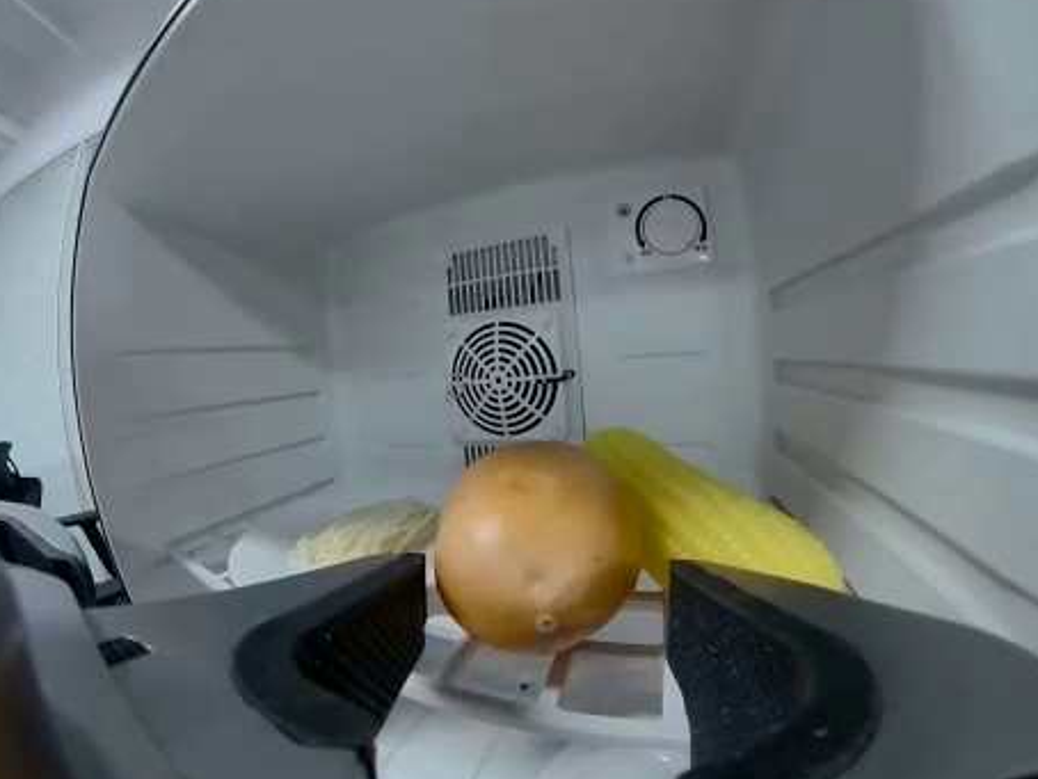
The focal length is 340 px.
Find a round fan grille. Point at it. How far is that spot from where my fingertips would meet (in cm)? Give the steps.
Where the fingertips would meet: pixel (516, 560), depth ≈ 10.7 cm
Round fan grille: pixel (506, 378), depth ≈ 23.4 cm
Ahead = object depth − fingertip depth = 23.4 − 10.7 = 12.7 cm
Right of the fingertips ≈ -1.4 cm
Down from the fingertips ≈ -6.7 cm
Distance = √(ahead² + right² + down²) = √(12.7² + (-1.4)² + (-6.7)²) = 14.4 cm
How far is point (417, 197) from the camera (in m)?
0.22
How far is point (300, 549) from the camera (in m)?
0.15
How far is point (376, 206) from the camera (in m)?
0.22
